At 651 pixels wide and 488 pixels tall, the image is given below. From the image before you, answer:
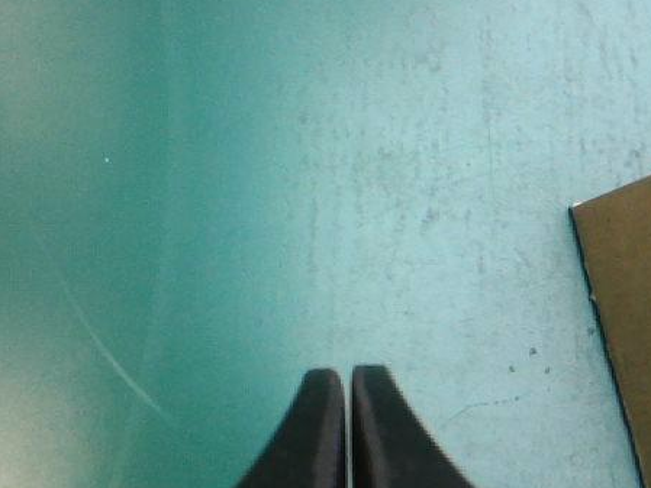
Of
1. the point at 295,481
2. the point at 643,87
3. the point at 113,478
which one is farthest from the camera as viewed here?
the point at 643,87

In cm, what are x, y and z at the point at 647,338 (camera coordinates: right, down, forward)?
(13.8, 4.0, 30.7)

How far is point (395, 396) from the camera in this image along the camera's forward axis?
0.335 ft

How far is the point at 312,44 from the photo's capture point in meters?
0.355

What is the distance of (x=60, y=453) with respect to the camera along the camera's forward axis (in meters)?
0.307

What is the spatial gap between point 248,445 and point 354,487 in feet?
0.703

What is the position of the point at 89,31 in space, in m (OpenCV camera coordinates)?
(-0.114, -0.103, 0.349)

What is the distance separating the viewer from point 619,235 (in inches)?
12.49

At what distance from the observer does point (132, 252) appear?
0.327 metres

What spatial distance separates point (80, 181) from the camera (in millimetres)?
333

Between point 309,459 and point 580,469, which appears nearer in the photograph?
point 309,459

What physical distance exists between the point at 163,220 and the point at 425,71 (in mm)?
148

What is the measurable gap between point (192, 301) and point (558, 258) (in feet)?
0.567

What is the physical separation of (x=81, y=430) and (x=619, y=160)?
0.918 feet

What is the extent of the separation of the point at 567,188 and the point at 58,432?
0.843 ft

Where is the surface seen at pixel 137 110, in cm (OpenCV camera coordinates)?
(-8.9, -6.3, 34.2)

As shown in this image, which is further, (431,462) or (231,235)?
(231,235)

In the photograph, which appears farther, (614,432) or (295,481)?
(614,432)

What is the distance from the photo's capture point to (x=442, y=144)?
34.8 centimetres

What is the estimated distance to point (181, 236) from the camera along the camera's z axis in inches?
13.01

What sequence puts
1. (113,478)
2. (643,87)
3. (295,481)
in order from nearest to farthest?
(295,481), (113,478), (643,87)

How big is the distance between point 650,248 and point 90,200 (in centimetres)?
24.7

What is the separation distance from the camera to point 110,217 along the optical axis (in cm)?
33.0
